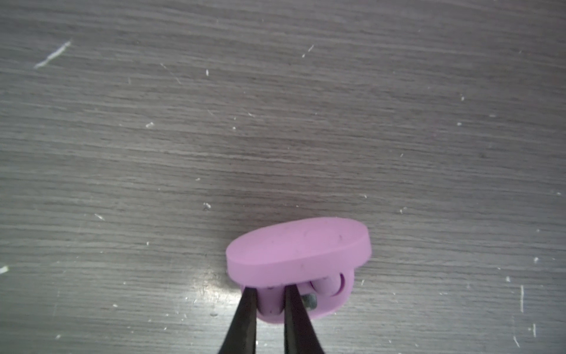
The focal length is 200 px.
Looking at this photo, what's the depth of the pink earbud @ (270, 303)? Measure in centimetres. Approximately 8.2 centimetres.
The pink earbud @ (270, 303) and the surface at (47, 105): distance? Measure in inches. Approximately 6.0 inches.
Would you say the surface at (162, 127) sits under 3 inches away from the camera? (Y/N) N.
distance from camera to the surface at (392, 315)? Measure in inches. Approximately 4.8 inches.
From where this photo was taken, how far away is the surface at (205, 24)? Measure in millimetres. Approximately 110 millimetres.
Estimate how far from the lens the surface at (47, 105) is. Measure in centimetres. Approximately 10.8 centimetres.
